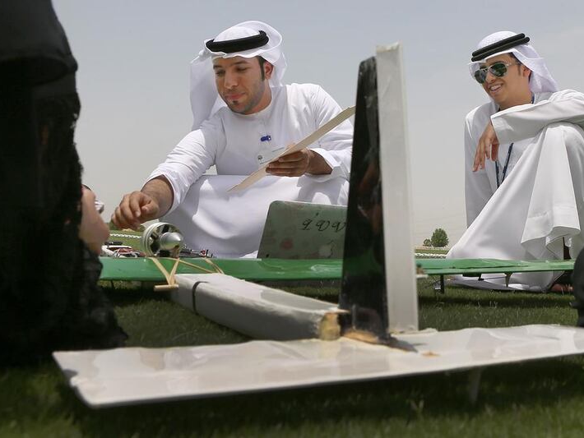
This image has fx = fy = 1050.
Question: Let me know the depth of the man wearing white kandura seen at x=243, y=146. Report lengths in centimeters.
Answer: Its depth is about 317.0 cm.

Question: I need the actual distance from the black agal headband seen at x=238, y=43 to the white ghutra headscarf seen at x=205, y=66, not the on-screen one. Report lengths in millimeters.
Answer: Best guess: 167 mm.

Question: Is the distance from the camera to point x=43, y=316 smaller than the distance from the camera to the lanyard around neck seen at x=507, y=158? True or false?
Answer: True.

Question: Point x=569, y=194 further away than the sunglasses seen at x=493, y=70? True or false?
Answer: False.

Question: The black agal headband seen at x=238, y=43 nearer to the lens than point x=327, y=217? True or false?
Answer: False.

